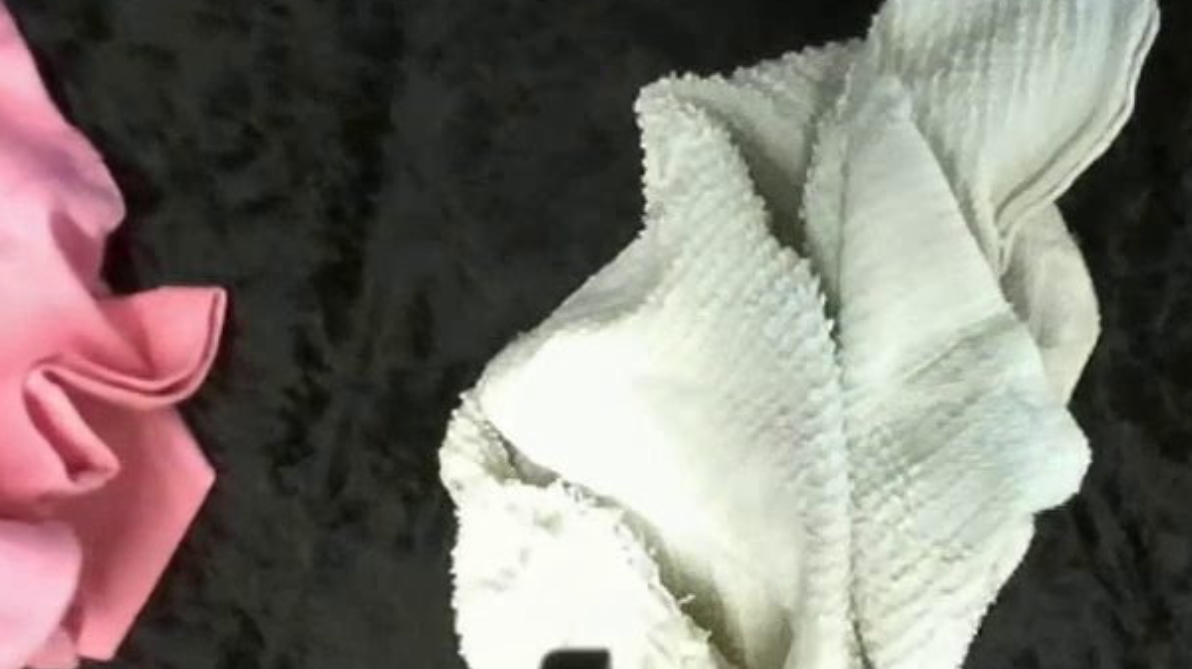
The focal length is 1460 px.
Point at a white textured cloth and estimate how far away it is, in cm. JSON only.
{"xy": [767, 447], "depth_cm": 30.7}
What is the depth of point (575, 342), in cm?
33.5
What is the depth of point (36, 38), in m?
0.35
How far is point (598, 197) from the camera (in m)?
0.37
